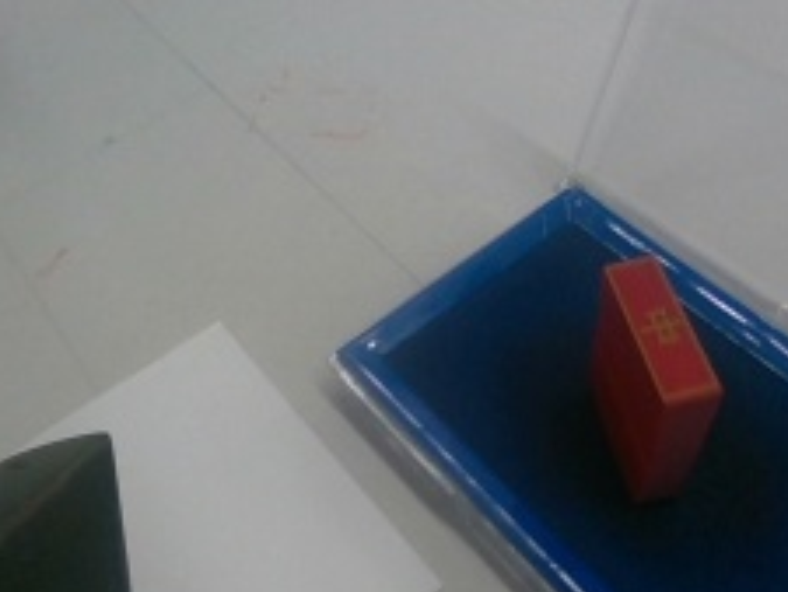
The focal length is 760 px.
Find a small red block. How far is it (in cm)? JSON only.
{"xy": [656, 376], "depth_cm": 13.1}
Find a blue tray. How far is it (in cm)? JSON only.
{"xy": [460, 453], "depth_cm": 17.5}
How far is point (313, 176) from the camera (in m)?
0.25
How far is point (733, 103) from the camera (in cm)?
24.4
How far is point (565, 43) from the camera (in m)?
0.27
